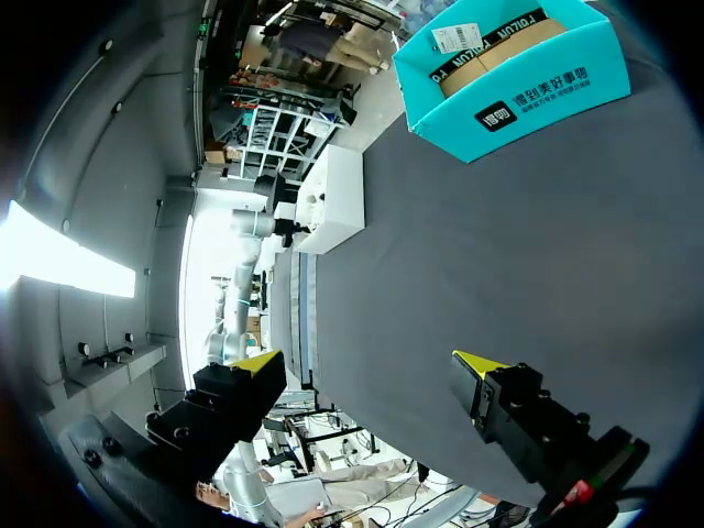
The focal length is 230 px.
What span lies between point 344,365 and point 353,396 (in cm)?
12.1

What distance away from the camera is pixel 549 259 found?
0.264m

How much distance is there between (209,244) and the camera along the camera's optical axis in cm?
400.6

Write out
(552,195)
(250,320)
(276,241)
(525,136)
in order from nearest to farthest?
(552,195), (525,136), (276,241), (250,320)

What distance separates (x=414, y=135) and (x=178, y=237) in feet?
16.744

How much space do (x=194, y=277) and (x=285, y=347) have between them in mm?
3586

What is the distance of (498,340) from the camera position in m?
0.328

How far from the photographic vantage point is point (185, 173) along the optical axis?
3.462 meters

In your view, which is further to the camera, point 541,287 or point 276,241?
point 276,241

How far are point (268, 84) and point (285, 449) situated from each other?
676.6 cm

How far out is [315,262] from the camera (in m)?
1.148

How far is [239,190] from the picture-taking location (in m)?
4.320

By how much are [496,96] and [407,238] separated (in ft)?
1.261

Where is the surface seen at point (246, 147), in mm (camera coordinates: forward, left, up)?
(3251, 2148, 2168)

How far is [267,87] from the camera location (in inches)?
88.45

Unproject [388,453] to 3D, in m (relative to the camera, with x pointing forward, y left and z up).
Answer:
(1.631, -0.186, -1.687)

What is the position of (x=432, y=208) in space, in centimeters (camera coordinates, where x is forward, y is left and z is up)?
(48.5, -14.2, 13.8)

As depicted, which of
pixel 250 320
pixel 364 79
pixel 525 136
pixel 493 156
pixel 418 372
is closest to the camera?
pixel 525 136

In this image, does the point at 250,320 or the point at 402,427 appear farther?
the point at 250,320

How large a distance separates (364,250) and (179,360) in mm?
4990

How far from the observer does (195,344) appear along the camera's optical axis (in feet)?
11.857

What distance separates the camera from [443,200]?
45.5 centimetres

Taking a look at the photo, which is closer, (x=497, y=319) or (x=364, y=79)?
(x=497, y=319)
